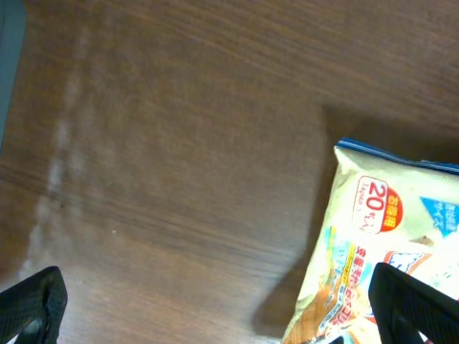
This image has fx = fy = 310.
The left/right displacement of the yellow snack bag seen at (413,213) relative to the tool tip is 5in right.
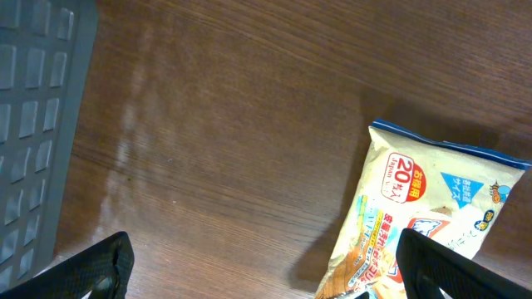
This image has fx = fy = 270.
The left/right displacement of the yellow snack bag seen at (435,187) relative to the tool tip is 5in right.
